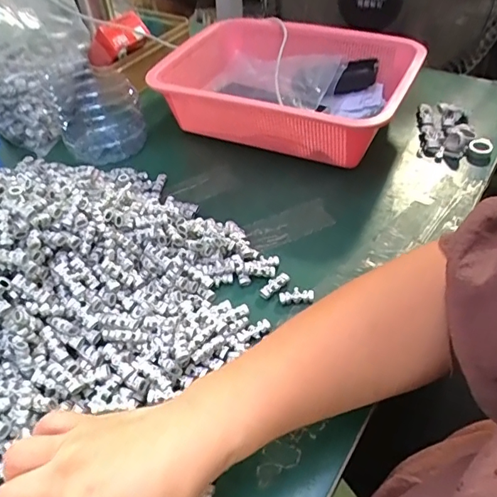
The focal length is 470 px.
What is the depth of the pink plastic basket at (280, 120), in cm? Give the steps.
Endpoints: (158, 62), (394, 115)
Physical span ~ 31.4 cm
Span in pixels = sqrt((394 - 158)**2 + (115 - 62)**2) = 242 px
Depth = focal length * physical span / span in pixels = 470 * 31.4 / 242 = 61.0 cm
